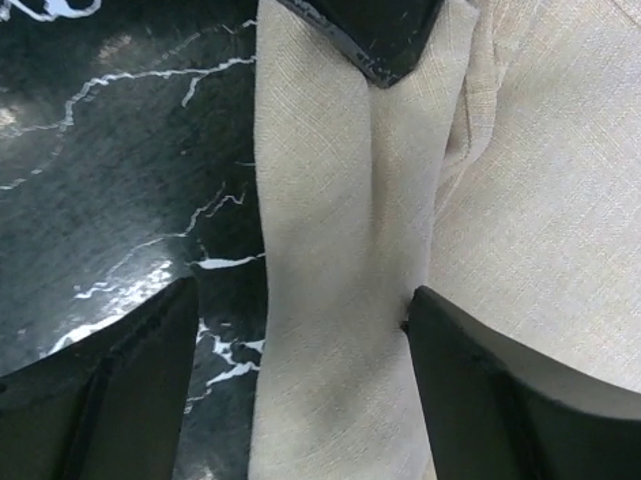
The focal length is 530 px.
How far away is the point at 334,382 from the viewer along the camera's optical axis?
0.569 ft

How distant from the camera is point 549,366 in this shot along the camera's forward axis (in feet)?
0.296

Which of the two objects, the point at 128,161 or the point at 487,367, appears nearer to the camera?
the point at 487,367

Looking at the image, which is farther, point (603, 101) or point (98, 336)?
point (603, 101)

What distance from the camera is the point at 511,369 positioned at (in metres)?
0.088

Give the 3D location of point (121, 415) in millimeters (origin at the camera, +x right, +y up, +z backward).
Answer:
(-34, -30, -90)

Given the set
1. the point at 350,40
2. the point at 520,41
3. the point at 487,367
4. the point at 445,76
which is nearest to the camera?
the point at 487,367

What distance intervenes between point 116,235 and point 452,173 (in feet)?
0.390

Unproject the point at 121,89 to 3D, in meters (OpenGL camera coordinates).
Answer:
(-0.066, 0.050, -0.172)

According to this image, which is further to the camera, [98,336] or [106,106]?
[106,106]

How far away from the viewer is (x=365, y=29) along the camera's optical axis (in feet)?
0.411

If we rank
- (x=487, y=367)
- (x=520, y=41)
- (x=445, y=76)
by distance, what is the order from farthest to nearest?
(x=520, y=41)
(x=445, y=76)
(x=487, y=367)

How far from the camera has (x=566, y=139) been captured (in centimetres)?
19.4

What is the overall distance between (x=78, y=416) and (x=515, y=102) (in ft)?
0.559

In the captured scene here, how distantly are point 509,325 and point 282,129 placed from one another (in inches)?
4.63

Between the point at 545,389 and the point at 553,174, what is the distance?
0.448ft

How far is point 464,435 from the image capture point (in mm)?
99

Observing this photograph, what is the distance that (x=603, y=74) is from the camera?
0.190 meters

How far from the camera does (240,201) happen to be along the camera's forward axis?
7.28 inches

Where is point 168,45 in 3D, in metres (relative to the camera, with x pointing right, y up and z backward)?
(-0.050, 0.064, -0.171)

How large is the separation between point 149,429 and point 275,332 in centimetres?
7.2

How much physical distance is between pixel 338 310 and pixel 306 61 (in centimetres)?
7.6

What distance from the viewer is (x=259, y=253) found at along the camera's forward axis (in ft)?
0.622
